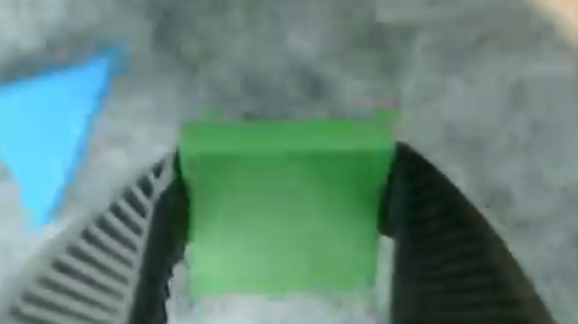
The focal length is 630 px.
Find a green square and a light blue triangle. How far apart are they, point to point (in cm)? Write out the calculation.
Green square: pixel (284, 193), depth ≈ 11.9 cm
Light blue triangle: pixel (38, 118), depth ≈ 13.1 cm
Gap across the image ≈ 5.2 cm
Depth gap = 13.1 - 11.9 = 1.2 cm
Total distance = √(gap across the image² + depth gap²) = √(5.2² + 1.2²) = 5.3 cm
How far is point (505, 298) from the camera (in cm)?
8.7
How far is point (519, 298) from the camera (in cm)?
8.7
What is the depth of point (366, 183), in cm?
11.8
